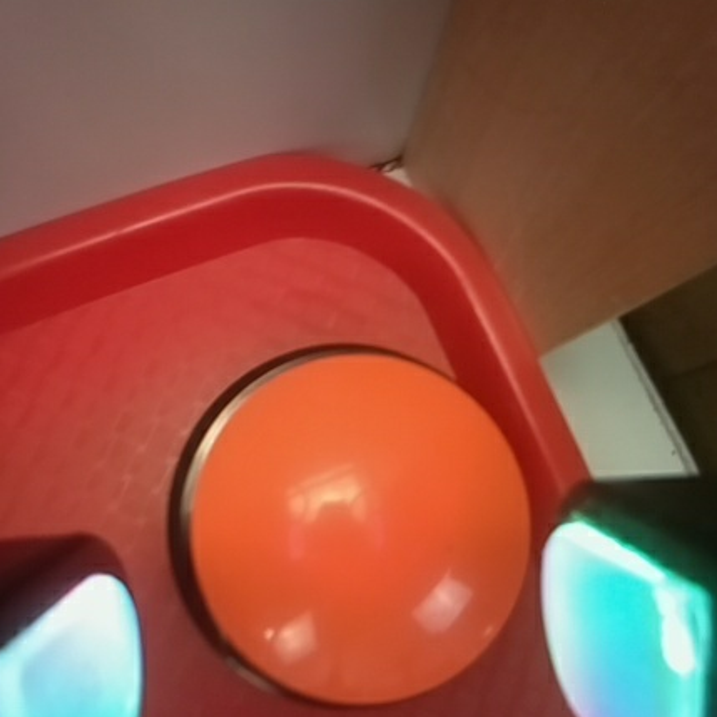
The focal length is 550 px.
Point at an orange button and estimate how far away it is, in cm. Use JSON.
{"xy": [361, 525], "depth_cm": 11.3}
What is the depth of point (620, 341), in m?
0.176
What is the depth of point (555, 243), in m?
0.125
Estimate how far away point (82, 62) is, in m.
0.110
